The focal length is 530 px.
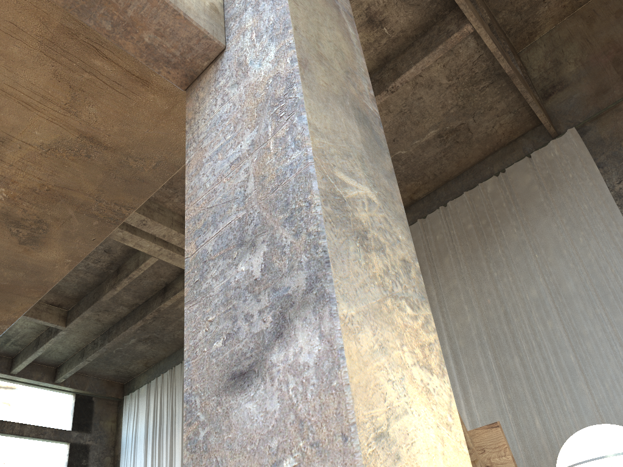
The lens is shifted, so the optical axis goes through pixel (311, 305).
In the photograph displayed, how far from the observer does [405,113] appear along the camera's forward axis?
1062 centimetres

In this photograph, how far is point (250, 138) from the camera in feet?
7.00

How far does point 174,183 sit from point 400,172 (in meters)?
5.01

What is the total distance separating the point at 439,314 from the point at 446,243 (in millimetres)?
1650

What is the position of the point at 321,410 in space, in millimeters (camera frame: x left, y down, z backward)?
(-27, 279, -1430)

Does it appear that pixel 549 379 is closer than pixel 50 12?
No

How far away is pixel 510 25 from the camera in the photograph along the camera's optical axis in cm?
1166

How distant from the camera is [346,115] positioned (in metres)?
2.24

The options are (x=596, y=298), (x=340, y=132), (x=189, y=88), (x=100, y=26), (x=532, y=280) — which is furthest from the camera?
(x=532, y=280)

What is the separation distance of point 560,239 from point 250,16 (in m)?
8.97

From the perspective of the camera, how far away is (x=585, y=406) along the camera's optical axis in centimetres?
885

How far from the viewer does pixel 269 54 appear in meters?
2.24

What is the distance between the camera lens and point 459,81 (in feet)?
33.2

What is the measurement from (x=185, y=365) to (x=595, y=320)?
892 cm

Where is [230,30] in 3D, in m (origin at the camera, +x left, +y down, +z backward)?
(0.39, -1.34, -2.59)

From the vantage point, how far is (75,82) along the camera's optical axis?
3.20m

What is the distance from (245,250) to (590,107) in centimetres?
1109

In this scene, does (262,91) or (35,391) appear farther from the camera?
(35,391)

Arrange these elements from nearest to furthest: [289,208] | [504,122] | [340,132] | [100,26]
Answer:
[289,208], [340,132], [100,26], [504,122]

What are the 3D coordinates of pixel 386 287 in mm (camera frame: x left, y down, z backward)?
(-253, -63, -1817)

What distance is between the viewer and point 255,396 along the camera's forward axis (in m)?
1.63

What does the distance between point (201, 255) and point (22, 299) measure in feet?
12.3

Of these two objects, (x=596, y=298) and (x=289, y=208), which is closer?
(x=289, y=208)
